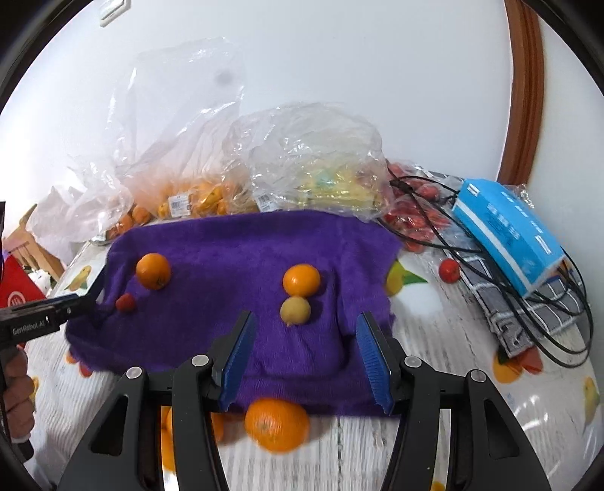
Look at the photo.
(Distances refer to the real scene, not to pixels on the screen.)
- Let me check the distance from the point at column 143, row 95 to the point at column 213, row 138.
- 14cm
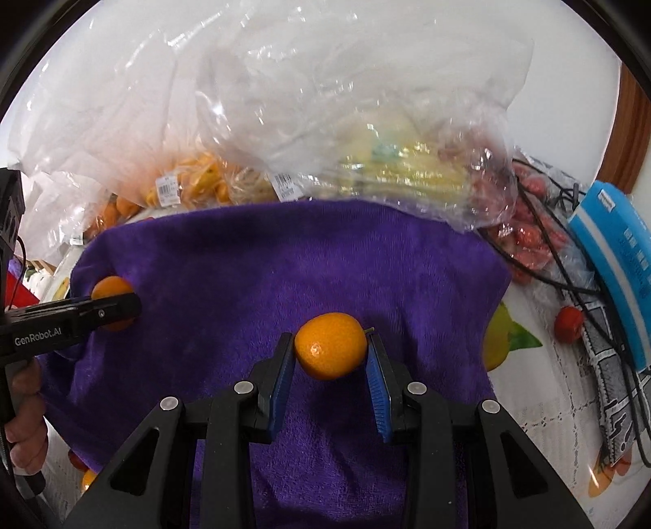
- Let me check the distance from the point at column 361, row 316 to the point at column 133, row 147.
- 26cm
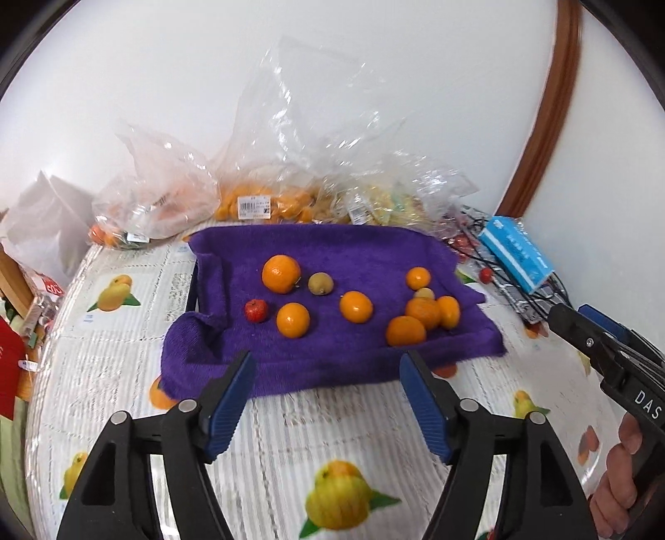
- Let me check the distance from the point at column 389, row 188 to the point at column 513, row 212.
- 48cm
